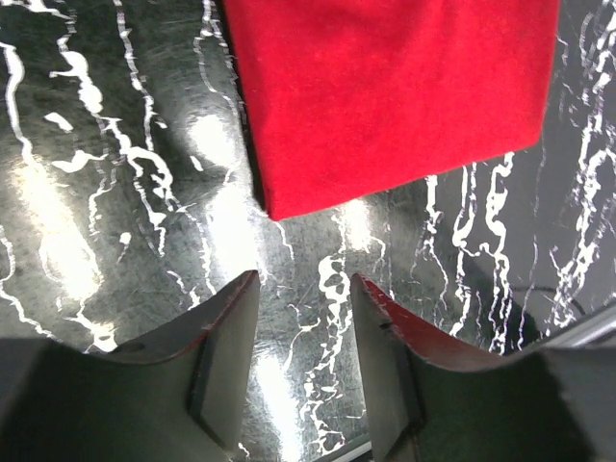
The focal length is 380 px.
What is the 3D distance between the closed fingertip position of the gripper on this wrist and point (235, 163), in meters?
0.110

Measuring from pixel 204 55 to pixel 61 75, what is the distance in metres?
0.070

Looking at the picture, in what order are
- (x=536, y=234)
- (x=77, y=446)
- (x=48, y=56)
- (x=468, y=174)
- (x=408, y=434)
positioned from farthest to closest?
(x=536, y=234) → (x=468, y=174) → (x=48, y=56) → (x=408, y=434) → (x=77, y=446)

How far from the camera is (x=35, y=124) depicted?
0.597 ft

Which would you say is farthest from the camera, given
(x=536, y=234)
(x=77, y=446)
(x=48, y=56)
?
(x=536, y=234)

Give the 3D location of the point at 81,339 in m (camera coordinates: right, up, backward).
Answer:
(-0.138, -0.063, -0.224)

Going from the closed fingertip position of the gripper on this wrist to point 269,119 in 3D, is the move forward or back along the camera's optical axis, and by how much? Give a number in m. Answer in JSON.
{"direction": "forward", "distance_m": 0.068}

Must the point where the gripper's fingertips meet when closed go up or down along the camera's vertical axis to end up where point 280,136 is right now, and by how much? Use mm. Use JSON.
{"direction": "up", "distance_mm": 77}

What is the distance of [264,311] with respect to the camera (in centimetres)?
27.2

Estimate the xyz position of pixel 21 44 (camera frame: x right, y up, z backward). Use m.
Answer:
(-0.132, 0.087, -0.171)

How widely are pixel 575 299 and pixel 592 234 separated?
0.085 meters

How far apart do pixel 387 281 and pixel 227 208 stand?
0.492 feet

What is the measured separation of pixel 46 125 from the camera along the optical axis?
0.184 m

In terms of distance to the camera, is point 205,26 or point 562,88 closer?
point 205,26

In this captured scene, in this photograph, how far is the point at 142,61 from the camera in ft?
0.630

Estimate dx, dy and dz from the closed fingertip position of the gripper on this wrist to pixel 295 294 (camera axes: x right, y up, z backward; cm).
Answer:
(-0.8, -2.5, -12.9)

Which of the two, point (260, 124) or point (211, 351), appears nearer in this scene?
point (211, 351)

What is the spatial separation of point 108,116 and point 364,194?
0.165 m

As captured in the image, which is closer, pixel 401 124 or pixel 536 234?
pixel 401 124

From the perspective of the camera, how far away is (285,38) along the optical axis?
0.205 m

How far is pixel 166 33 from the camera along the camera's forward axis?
0.192 m

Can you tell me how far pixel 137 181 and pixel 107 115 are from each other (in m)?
0.037

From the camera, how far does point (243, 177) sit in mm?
234

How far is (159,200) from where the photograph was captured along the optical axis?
218mm

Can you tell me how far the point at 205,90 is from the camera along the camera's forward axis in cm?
20.9

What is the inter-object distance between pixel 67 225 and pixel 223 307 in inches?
5.81

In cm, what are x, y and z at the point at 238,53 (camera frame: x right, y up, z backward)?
(-3.9, 9.9, -20.5)
